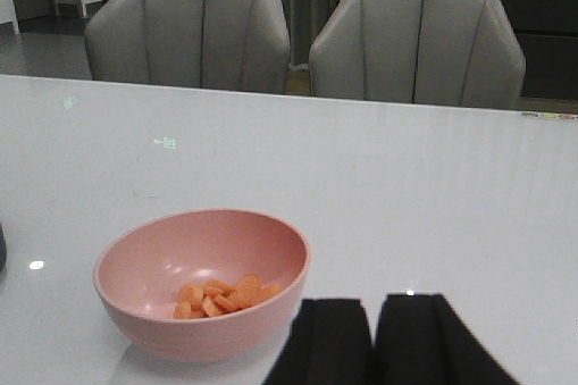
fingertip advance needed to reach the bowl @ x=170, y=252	0.27 m.
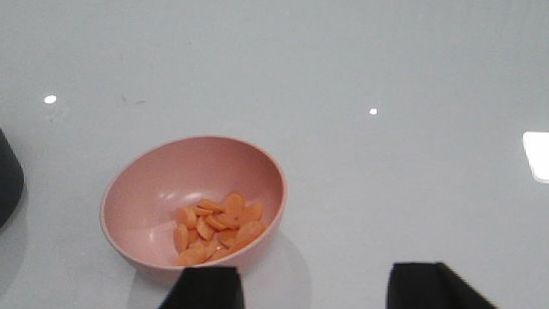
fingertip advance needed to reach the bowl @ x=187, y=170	0.29 m.
